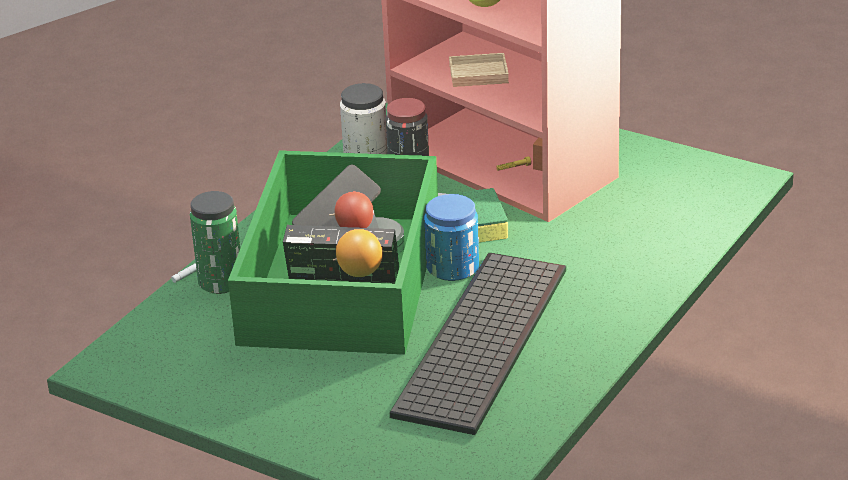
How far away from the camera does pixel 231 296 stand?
297.2 centimetres

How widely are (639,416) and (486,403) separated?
1.47m

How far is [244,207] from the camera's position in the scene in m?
5.05

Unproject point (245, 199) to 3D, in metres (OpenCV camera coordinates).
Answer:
(-0.454, -0.103, 5.084)

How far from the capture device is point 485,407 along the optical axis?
284.8 cm

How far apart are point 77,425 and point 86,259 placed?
66.0cm

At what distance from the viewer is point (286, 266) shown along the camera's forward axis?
319.3cm

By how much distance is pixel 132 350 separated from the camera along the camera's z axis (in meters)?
3.02

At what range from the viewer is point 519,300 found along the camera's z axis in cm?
306.3

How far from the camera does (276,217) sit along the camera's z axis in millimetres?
3221

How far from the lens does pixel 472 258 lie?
3.13m

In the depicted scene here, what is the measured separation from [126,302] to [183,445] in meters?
0.58

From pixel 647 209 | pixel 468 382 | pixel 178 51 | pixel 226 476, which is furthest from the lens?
pixel 178 51

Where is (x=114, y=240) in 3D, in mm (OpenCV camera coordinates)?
(-767, 1, 4946)

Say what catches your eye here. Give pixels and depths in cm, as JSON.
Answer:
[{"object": "sponge", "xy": [488, 214], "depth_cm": 323.5}]

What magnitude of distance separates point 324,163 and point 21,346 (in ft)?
5.15

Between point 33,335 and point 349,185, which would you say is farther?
point 33,335

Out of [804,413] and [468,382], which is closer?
[468,382]
